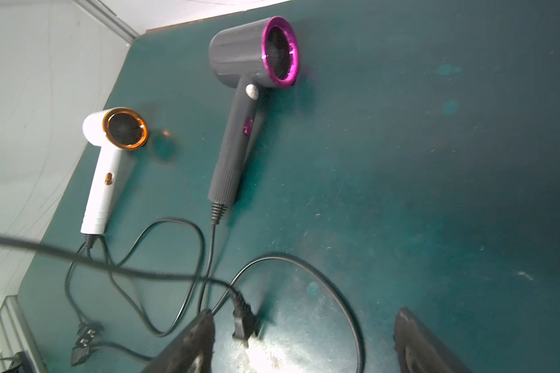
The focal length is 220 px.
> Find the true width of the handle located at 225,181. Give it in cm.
3.3
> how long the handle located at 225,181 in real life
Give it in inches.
6.6
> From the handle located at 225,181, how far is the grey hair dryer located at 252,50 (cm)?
16.4
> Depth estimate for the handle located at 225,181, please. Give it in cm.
30.0
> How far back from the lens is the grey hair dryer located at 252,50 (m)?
0.295
